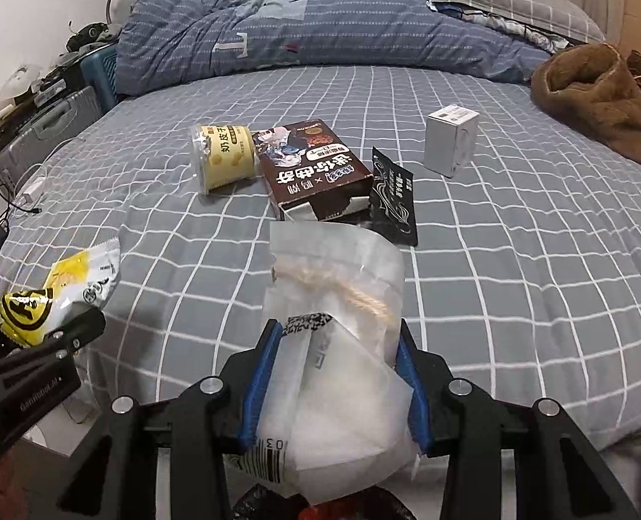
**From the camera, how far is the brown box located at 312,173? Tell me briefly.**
Somewhere near 28cm.

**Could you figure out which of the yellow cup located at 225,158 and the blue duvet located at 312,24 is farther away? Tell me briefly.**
Farther: the blue duvet

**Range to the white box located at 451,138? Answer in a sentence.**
I'd say 30cm.

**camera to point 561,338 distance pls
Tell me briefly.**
Around 18cm.

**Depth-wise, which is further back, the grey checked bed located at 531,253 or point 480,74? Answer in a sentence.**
Point 480,74 is further.

